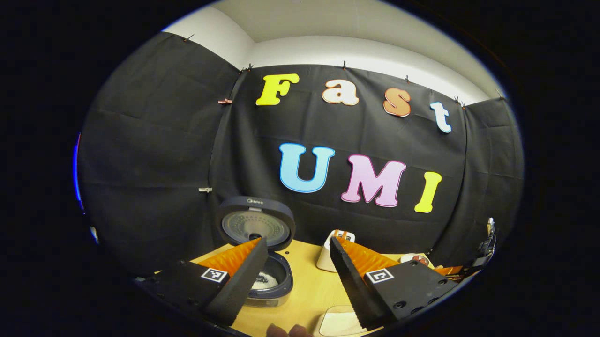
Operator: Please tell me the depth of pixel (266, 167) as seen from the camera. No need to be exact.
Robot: Roughly 38 inches from the viewpoint.
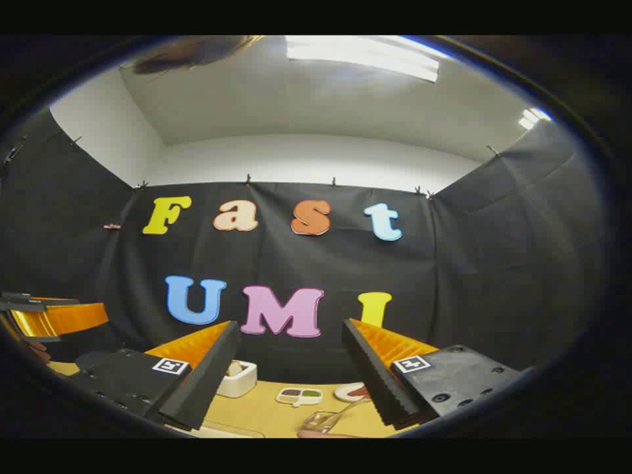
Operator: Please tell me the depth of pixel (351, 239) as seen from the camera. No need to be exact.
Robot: Roughly 34 inches from the viewpoint.
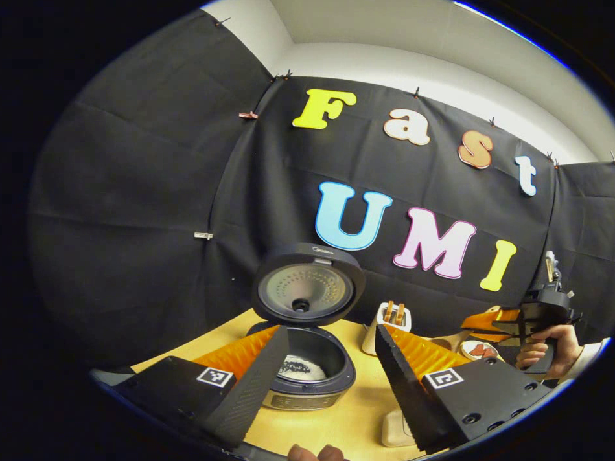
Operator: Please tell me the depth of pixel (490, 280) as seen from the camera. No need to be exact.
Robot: Roughly 29 inches from the viewpoint.
